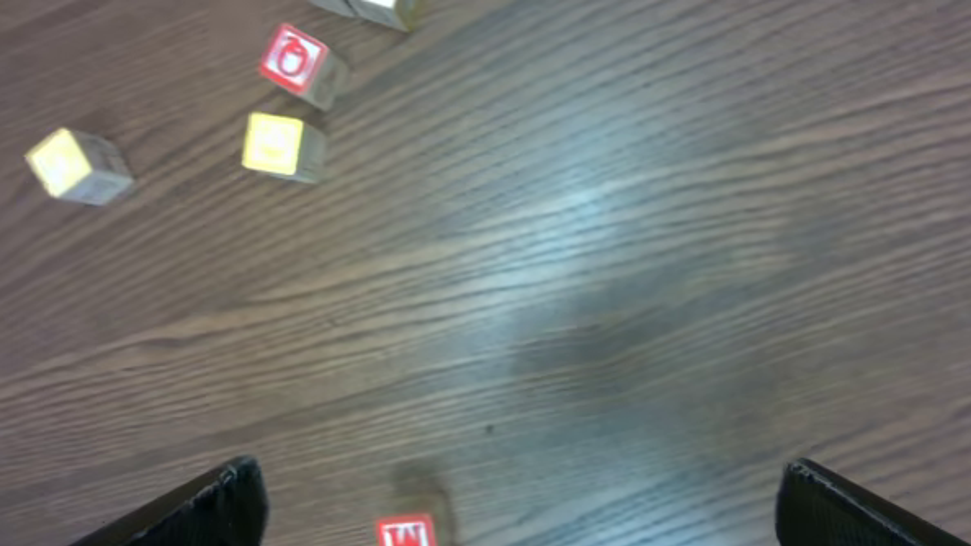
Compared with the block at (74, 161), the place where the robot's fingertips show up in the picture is lower.
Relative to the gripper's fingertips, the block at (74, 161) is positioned 253 mm to the left, 15 mm up and 227 mm forward.
